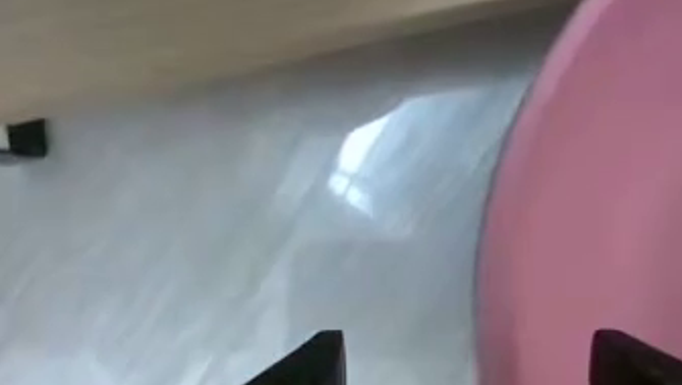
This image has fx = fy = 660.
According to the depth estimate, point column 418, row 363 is 179 mm from the camera.
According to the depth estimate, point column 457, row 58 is 180 mm from the camera.
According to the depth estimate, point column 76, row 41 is 149 mm from the camera.
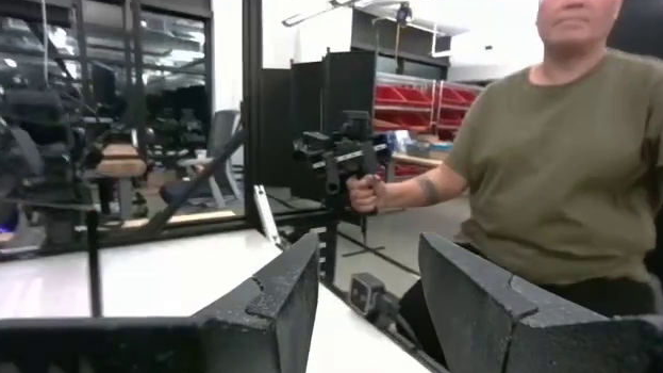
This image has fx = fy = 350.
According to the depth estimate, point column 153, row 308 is 444 mm from the camera.
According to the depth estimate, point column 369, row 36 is 3862 mm from the camera.
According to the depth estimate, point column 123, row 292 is 480 mm from the camera.
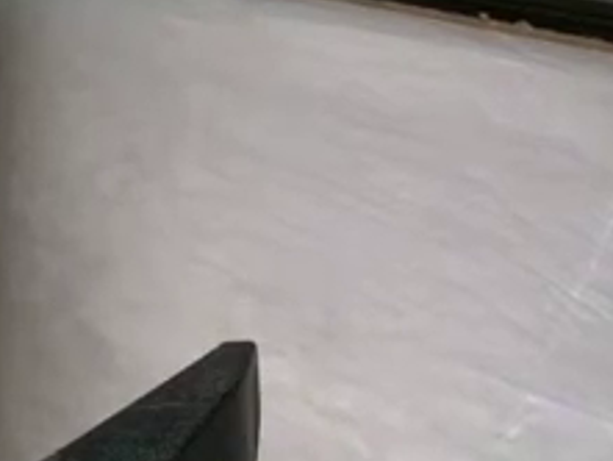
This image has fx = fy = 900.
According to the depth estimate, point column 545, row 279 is 290 mm from the camera.
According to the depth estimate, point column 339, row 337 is 300 mm from the camera.
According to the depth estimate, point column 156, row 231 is 364 mm from the camera.
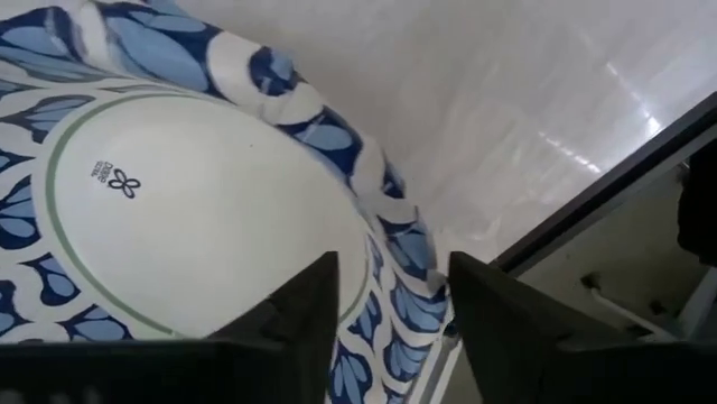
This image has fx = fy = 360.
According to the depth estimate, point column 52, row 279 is 136 mm from the camera.
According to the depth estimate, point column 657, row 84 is 124 mm from the camera.
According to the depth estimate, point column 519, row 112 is 129 mm from the camera.
